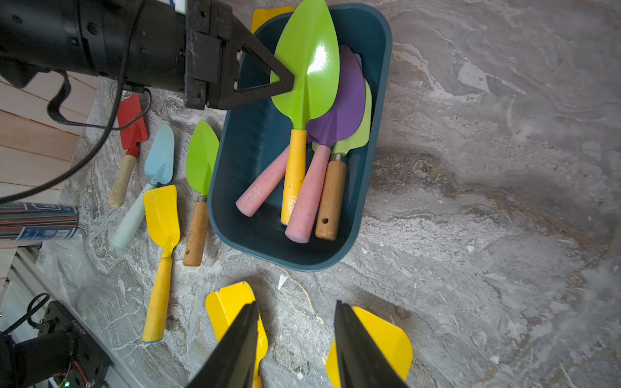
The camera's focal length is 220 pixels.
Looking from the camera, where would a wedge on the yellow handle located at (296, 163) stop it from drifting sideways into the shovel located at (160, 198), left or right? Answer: Left
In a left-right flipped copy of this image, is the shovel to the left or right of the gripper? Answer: Right
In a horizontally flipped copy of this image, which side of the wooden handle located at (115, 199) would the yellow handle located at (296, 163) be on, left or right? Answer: Left
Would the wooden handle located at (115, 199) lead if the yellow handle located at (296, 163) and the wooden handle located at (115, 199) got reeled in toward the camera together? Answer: No
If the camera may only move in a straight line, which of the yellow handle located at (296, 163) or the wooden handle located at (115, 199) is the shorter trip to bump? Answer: The yellow handle
